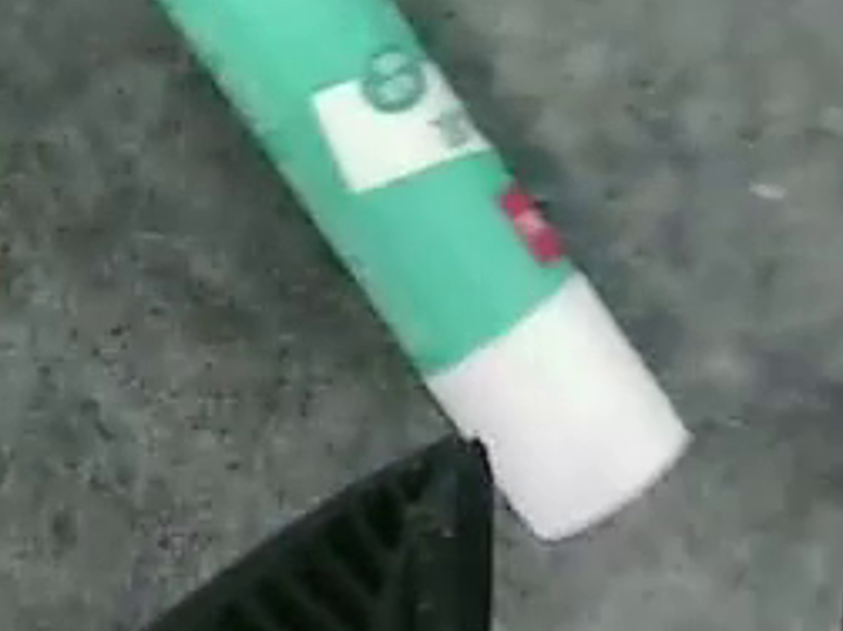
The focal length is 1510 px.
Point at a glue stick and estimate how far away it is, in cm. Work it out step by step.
Pixel: (381, 159)
Edges: (313, 216), (464, 110)
Span in the image = sqrt((464 - 313)^2 + (216 - 110)^2) = 184 px
Real span: about 1.9 cm
Depth = focal length * real span / span in the image = 1510 * 1.9 / 184 = 15.6 cm
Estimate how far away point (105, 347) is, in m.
0.172
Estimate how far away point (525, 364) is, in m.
0.152
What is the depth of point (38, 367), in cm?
17.3
